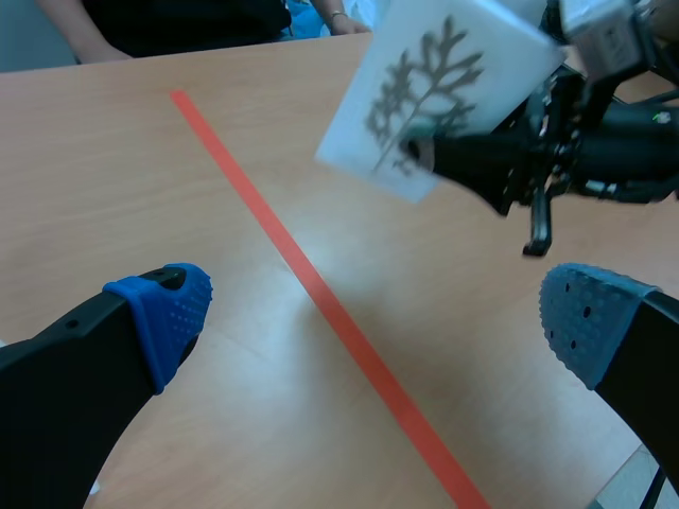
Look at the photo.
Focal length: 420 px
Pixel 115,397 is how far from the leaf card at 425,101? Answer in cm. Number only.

21.9

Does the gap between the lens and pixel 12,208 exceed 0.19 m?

Yes

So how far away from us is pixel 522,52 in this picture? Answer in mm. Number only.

212

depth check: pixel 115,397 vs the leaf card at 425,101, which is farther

leaf card at 425,101

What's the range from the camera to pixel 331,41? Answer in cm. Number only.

64.9

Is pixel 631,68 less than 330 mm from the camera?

Yes

